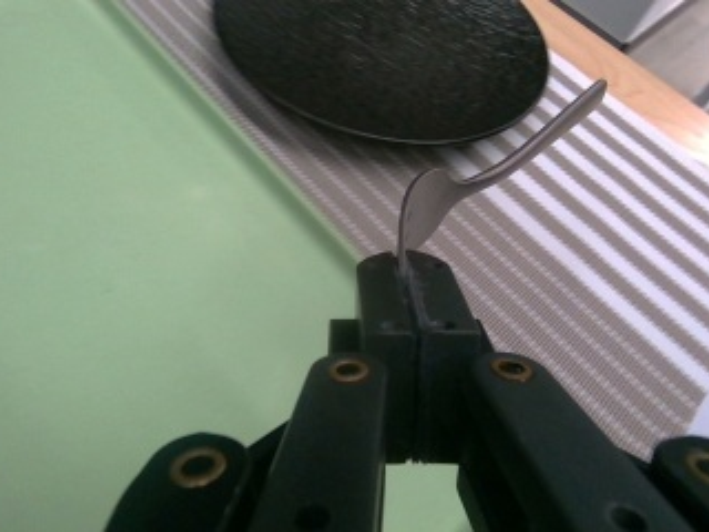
### Checking: how far is the striped mat at (x=597, y=256) from my camera right now? Measure in cm.
25.5 cm

### What's the depth to pixel (x=512, y=400)? Measure in cm.
6.6 cm

### What's the range from the camera to pixel (x=273, y=256)? Measure in cm.
21.7 cm

### In three-dimensional space, how far apart are pixel (x=320, y=420) and the striped mat at (x=597, y=256)? Measure in cm.
23.5 cm

### Which lies at a shorter distance from the camera: pixel (x=320, y=420) or pixel (x=149, y=123)?
pixel (x=320, y=420)

